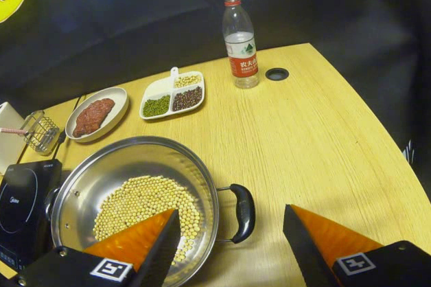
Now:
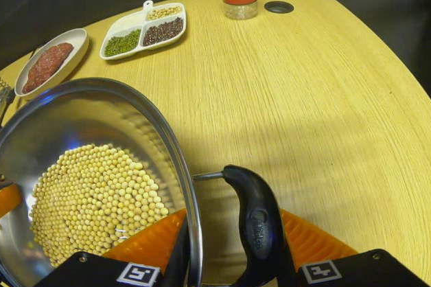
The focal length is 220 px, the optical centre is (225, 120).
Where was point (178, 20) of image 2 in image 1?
[198, 89]
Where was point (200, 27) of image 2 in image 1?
[214, 96]
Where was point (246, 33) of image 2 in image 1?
[248, 101]
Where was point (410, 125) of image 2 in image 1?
[370, 166]
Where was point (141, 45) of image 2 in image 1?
[171, 110]
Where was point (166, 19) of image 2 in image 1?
[189, 87]
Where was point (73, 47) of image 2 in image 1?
[115, 103]
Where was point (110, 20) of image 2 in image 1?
[144, 83]
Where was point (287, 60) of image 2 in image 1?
[276, 123]
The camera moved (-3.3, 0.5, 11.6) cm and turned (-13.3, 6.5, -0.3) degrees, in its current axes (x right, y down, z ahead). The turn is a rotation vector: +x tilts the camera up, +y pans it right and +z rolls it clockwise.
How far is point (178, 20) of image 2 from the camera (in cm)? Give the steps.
Same point in image 1: (198, 89)
Lens distortion: too large to triangulate
Estimated depth ≈ 34.5 cm
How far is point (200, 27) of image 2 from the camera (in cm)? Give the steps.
Same point in image 1: (214, 96)
Lens distortion: too large to triangulate
Estimated depth ≈ 34.7 cm
